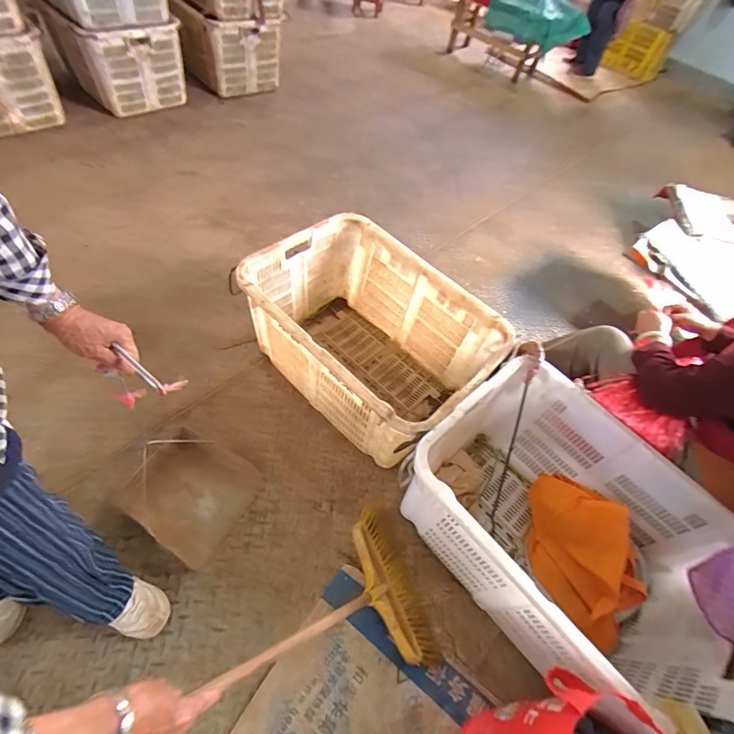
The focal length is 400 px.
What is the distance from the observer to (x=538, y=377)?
3.285 feet

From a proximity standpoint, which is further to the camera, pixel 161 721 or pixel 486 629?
pixel 486 629

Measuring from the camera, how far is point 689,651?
0.756 m

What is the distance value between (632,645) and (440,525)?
51.9 cm

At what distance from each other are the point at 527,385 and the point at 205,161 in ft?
5.388

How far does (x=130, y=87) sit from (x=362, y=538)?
1.931 m

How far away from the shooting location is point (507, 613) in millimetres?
848

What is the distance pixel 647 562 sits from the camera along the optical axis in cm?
100.1

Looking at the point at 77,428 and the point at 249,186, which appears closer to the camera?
the point at 77,428

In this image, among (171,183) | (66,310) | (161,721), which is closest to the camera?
(161,721)

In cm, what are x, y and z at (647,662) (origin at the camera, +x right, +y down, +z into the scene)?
(57.6, 60.8, 82.3)

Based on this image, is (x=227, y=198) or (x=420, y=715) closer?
(x=420, y=715)

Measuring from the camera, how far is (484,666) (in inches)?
35.69

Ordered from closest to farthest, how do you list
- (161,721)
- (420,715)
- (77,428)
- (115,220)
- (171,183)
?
(161,721) → (420,715) → (77,428) → (115,220) → (171,183)

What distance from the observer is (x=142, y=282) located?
144.6 cm

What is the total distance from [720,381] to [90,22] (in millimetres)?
2088

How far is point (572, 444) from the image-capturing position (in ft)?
3.362

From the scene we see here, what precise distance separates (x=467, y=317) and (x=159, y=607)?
1009 mm

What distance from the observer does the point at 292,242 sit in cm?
111.5

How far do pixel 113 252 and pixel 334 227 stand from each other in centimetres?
86.3

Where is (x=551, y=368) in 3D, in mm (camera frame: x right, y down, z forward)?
(453, 3, 984)

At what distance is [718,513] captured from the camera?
82.4 centimetres

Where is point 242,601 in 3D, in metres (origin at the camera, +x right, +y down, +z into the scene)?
(-0.285, 0.536, 0.913)
